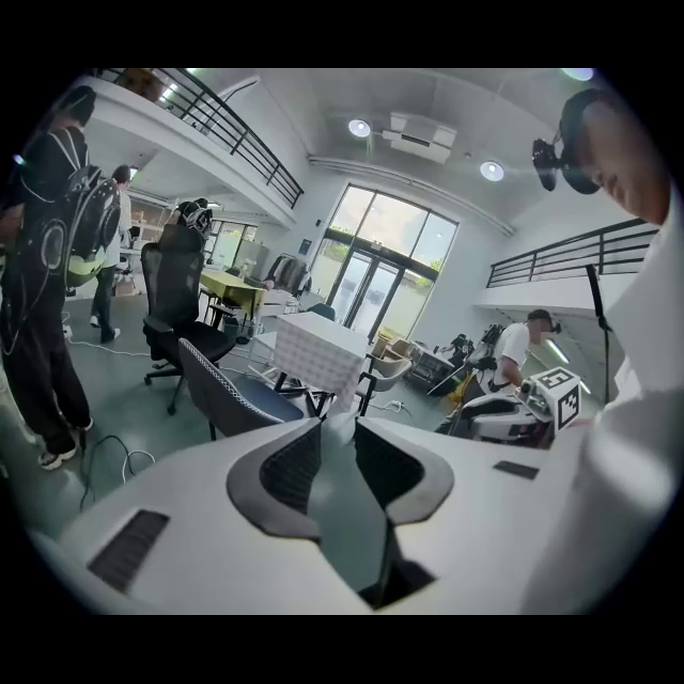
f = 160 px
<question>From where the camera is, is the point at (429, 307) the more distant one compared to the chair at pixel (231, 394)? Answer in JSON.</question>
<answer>{"value": true}</answer>
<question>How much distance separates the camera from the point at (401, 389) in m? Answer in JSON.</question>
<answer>{"value_m": 2.74}</answer>
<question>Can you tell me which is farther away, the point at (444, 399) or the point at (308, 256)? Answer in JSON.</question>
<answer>{"value": "point at (308, 256)"}</answer>
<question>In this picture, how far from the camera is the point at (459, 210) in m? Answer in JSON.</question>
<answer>{"value_m": 3.17}</answer>
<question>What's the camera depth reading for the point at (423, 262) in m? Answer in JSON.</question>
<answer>{"value_m": 3.85}</answer>
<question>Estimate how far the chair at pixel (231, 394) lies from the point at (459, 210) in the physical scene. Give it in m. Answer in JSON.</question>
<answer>{"value_m": 5.93}</answer>
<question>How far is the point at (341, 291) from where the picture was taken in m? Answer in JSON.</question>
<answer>{"value_m": 4.54}</answer>
